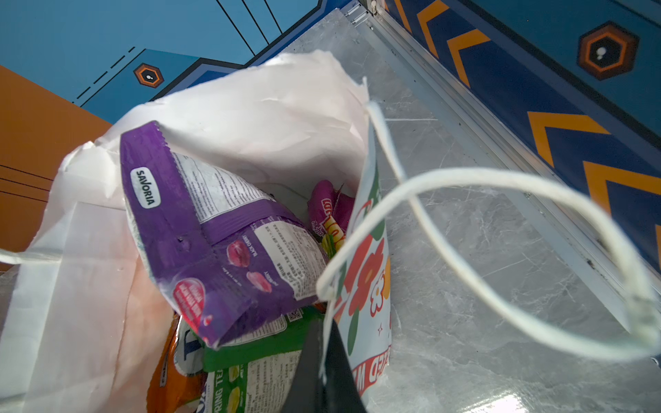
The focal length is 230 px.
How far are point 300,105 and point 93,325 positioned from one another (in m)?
0.185

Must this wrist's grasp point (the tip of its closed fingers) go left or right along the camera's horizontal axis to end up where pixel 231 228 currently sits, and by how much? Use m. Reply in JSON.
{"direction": "left", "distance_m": 0.051}

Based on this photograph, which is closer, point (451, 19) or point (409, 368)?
point (409, 368)

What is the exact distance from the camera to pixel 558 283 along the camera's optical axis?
0.249m

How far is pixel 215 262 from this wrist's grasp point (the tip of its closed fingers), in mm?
64

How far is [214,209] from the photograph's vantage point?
5.33 inches

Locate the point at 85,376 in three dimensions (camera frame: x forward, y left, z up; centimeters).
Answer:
(14.3, 14.6, -10.2)

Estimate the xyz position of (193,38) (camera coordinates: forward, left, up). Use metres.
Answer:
(0.435, 0.244, 0.285)

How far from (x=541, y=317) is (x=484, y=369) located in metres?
0.080

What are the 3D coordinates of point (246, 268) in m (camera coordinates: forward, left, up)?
(0.123, 0.041, -0.034)

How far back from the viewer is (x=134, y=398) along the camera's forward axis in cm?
16.5

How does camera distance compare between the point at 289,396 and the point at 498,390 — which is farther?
the point at 498,390

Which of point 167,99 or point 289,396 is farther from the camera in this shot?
point 167,99

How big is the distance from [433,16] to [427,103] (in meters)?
0.144

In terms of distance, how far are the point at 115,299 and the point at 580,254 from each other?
0.435 m

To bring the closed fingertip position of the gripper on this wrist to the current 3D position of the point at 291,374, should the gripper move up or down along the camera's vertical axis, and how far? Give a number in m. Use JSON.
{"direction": "down", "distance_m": 0.083}

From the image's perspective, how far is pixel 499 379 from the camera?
244mm

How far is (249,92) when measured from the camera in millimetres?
125

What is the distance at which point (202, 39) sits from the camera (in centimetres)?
44.3

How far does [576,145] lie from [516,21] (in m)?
0.151

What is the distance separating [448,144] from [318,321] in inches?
12.68

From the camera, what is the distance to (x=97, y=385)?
147 mm

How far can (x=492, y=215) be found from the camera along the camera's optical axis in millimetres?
287

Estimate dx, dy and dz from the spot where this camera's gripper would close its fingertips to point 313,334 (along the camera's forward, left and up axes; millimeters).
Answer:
(-13, 2, 6)

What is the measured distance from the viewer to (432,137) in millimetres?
340

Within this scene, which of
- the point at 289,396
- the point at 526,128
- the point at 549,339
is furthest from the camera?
the point at 526,128

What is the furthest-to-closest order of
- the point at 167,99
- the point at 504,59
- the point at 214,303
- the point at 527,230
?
the point at 504,59 > the point at 527,230 > the point at 167,99 > the point at 214,303
